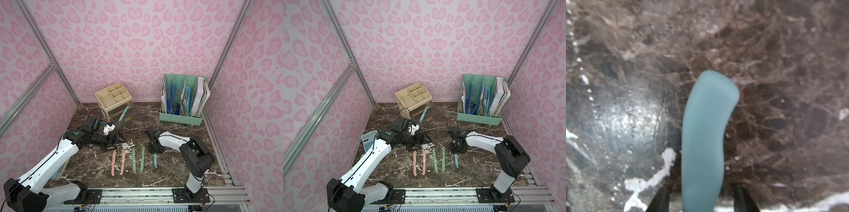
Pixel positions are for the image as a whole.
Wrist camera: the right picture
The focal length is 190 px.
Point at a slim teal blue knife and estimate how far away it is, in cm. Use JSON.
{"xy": [706, 125], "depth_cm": 7.3}
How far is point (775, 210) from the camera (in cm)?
9.9
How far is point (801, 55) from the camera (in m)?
0.07
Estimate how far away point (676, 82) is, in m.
0.08
